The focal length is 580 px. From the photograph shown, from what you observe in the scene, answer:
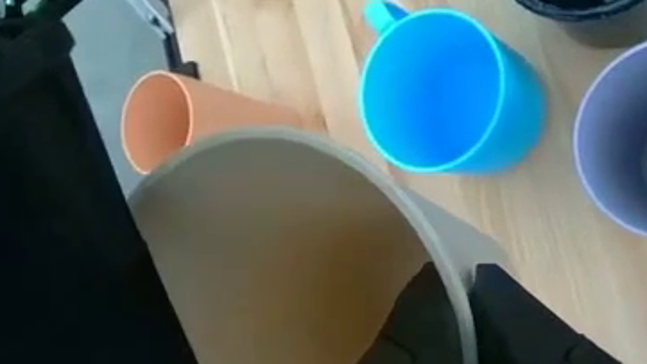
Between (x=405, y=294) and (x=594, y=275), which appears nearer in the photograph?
(x=405, y=294)

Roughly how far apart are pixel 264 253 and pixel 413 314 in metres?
0.06

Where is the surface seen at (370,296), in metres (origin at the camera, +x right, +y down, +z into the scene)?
(0.012, 0.030, 0.150)

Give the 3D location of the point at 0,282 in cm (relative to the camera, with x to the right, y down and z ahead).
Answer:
(-4.5, 1.4, 9.0)

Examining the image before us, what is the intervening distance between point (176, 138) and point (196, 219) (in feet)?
1.15

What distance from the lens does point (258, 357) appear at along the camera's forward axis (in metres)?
0.14

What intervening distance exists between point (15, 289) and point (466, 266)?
0.07 meters

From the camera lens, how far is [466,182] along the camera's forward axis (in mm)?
393

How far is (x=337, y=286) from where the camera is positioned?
14.8cm

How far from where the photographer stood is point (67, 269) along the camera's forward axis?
96 mm

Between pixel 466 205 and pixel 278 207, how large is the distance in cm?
28.2

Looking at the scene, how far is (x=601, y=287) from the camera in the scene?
0.33m

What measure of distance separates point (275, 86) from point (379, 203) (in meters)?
0.44

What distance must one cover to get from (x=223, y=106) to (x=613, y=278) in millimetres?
287

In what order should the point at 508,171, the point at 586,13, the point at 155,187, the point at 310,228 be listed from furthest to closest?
the point at 508,171 > the point at 586,13 > the point at 310,228 > the point at 155,187

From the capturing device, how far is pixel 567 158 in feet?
1.15

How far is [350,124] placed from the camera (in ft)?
1.65

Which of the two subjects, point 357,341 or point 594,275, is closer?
point 357,341

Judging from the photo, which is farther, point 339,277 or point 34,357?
point 339,277

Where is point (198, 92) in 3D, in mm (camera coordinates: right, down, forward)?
(-83, -61, 418)

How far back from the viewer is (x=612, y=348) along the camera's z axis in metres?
0.33

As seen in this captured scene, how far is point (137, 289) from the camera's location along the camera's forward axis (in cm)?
10.2

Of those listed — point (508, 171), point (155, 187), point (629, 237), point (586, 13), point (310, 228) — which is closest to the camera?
point (155, 187)
